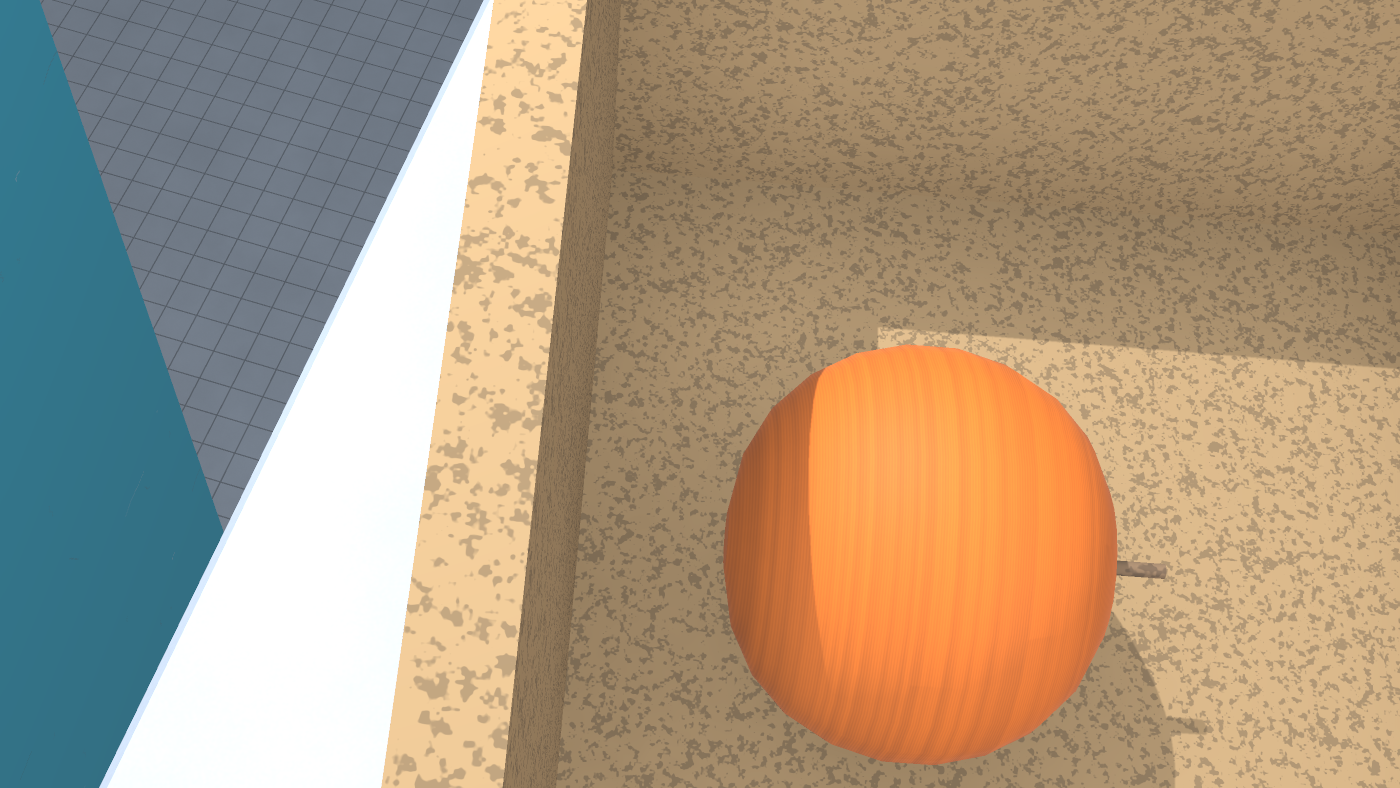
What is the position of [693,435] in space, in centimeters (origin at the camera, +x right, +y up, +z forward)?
(-0.1, -0.8, 34.9)

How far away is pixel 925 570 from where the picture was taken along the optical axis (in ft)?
0.872

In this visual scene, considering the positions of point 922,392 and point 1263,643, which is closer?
point 922,392

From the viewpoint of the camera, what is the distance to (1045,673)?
27.5cm

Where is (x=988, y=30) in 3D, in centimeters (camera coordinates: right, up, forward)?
(5.4, 6.9, 33.9)

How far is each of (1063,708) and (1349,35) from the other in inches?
5.36

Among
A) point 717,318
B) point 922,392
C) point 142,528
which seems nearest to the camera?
point 922,392

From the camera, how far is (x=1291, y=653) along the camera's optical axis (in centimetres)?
33.4

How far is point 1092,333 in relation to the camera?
36.8 centimetres

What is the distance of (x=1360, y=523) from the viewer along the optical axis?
350 millimetres

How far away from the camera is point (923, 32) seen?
0.340 meters

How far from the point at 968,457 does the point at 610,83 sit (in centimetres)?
9.0

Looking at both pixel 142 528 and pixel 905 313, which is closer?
pixel 905 313

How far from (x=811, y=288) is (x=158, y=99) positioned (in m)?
1.134

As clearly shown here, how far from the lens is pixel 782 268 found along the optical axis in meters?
0.371

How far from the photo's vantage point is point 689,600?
1.085 ft

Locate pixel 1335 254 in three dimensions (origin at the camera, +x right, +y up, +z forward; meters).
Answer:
(0.136, 0.030, 0.383)

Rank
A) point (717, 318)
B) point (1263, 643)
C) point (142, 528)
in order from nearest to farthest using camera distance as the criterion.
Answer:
1. point (1263, 643)
2. point (717, 318)
3. point (142, 528)

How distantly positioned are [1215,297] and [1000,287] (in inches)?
1.79

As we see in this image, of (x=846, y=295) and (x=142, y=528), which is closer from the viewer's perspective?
(x=846, y=295)

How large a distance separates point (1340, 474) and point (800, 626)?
0.139 m

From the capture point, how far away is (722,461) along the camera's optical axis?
0.346 m

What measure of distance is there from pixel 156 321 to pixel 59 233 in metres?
0.595
